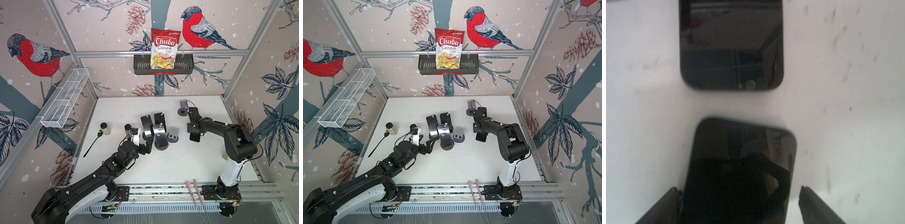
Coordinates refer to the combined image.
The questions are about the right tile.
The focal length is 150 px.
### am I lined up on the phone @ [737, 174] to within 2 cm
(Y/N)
Y

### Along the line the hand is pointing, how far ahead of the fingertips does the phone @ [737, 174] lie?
0.8 cm

